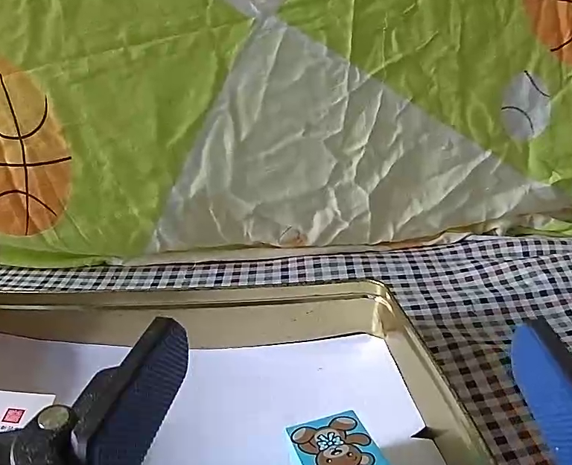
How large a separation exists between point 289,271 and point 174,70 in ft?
0.624

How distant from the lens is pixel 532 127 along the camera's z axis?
0.390 m

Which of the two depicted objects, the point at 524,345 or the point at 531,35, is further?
the point at 531,35

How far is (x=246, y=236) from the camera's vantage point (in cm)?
39.9

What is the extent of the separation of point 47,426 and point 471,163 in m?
0.400

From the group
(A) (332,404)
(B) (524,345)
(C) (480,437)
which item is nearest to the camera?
(B) (524,345)

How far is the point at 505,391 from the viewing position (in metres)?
0.237

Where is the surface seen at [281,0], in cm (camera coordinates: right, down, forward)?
(-0.8, -17.9, 32.4)

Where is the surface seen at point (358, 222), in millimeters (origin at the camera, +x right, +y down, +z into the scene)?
(64, -9, 400)

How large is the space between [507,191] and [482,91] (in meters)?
0.104

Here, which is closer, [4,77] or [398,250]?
[4,77]

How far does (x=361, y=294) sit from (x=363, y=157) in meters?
0.144

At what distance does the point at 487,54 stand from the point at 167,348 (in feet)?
1.241

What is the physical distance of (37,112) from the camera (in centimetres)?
32.4

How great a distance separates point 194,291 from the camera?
27.4cm

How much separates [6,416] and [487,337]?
300 millimetres

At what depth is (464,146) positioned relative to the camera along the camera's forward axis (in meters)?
0.388

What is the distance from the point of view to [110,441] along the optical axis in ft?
0.245

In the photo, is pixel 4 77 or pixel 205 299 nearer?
pixel 205 299

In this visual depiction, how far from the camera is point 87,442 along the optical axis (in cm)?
7.0

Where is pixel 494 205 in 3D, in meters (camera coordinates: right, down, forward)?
(0.201, -0.025, 0.412)

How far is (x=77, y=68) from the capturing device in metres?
0.317

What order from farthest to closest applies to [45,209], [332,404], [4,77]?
[45,209], [4,77], [332,404]
